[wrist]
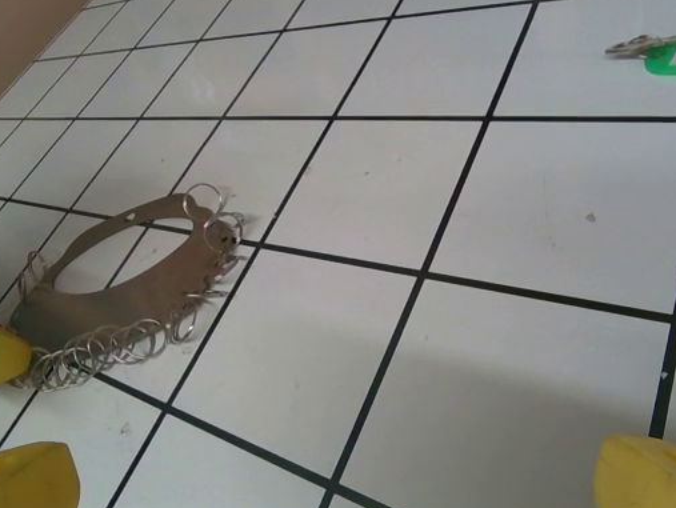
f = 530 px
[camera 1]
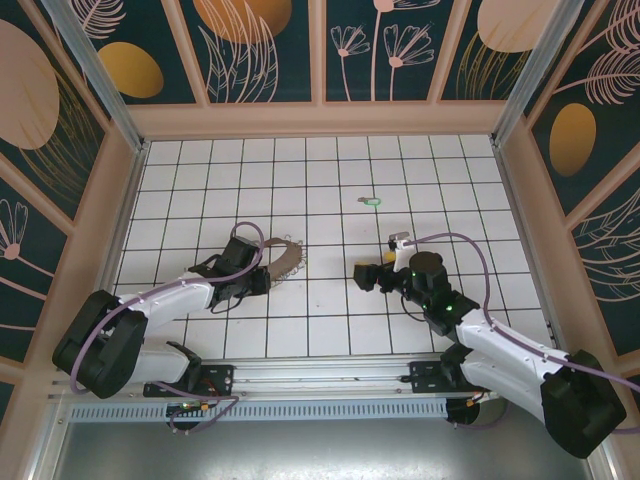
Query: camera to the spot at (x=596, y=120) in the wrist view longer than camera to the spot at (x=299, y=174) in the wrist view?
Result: No
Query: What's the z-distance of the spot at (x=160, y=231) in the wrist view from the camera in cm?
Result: 34.2cm
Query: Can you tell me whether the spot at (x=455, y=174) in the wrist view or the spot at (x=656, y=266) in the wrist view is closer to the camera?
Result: The spot at (x=656, y=266) in the wrist view
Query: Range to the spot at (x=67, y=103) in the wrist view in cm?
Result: 52.9cm
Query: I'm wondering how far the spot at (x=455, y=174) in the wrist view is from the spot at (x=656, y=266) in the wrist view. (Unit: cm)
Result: 10.2cm
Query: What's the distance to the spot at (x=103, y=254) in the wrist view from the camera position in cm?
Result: 35.2cm
